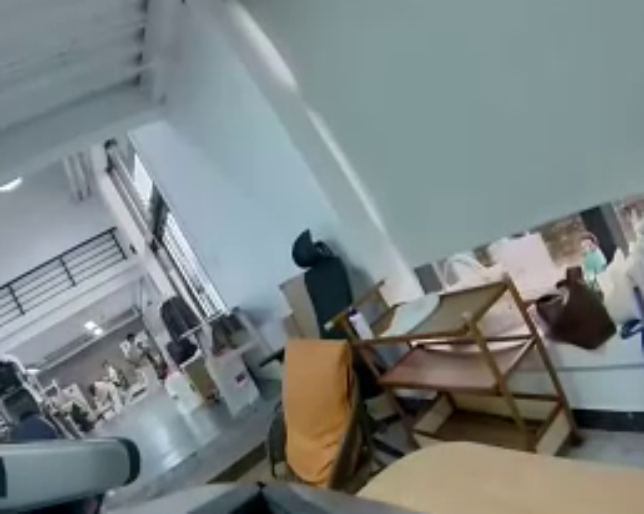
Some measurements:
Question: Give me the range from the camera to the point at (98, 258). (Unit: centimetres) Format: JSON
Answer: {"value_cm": 412.6}

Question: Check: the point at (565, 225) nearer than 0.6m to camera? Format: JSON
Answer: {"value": false}

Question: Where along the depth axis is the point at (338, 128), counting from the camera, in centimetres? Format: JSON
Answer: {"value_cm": 184.1}

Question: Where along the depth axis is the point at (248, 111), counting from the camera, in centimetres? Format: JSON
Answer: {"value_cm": 194.0}

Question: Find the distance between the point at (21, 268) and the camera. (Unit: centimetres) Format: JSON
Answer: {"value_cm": 352.8}

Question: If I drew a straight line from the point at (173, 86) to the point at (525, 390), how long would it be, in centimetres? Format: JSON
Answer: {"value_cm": 271.4}

